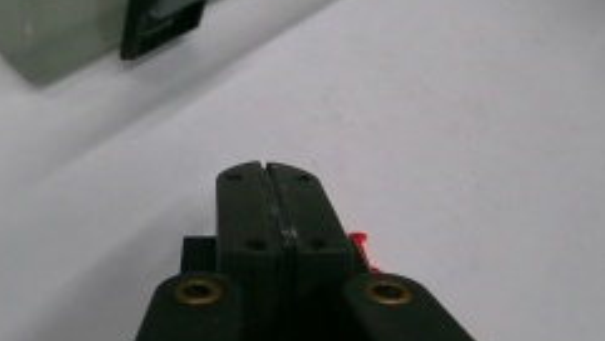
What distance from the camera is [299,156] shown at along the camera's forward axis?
0.15 metres

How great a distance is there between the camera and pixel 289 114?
0.16 meters

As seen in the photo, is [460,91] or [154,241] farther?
[460,91]

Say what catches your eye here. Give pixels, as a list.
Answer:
- red pushpin [360,241]

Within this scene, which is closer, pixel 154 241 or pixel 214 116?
pixel 154 241

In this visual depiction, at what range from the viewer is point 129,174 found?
0.425 ft

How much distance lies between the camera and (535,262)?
16.5 cm

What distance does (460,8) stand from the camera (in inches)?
9.06

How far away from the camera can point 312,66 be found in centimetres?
17.7

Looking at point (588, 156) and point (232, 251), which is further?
point (588, 156)

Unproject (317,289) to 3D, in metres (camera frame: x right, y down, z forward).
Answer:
(0.002, 0.018, 0.081)

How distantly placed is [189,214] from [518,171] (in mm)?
111

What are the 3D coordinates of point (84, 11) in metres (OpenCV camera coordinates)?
(-0.051, -0.037, 0.124)

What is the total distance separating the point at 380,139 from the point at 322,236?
3.52 inches

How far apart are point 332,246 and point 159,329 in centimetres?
3.0

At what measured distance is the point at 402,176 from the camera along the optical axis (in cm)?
16.4

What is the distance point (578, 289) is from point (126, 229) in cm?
12.9

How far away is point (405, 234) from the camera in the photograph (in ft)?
0.50
